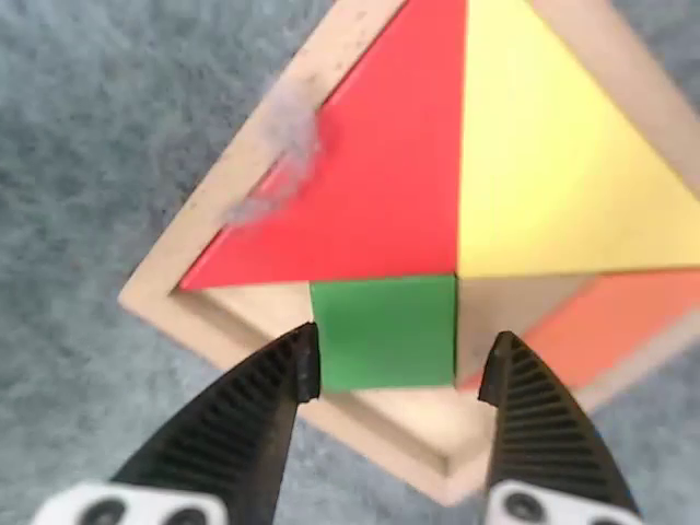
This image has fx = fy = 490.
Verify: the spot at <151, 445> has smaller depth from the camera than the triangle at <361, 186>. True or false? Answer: true
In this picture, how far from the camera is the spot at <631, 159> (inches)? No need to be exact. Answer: around 4 inches
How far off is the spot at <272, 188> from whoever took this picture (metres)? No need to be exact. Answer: around 0.11 metres
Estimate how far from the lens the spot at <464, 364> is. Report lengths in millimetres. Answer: around 133 millimetres
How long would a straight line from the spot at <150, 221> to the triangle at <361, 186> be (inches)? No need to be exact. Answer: around 2 inches
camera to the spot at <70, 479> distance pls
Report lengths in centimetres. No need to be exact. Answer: around 17 centimetres
